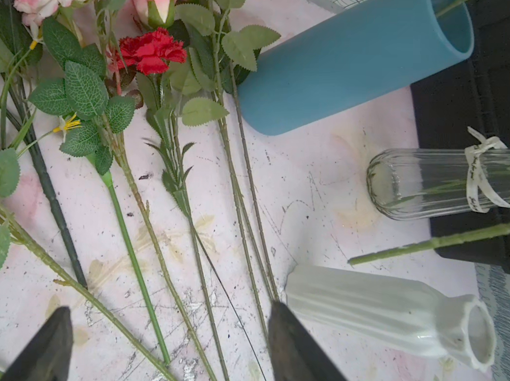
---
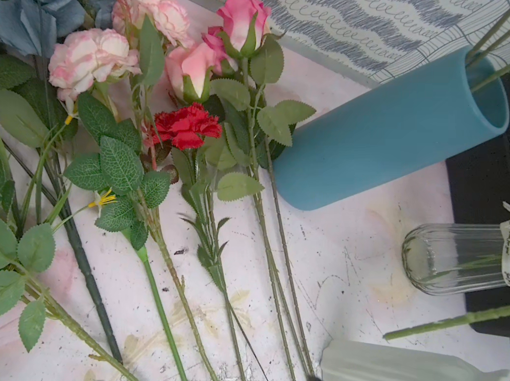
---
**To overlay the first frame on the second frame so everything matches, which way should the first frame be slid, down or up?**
down

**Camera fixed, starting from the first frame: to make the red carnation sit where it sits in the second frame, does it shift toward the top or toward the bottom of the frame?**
toward the bottom

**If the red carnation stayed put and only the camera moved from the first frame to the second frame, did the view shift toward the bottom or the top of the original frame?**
the top

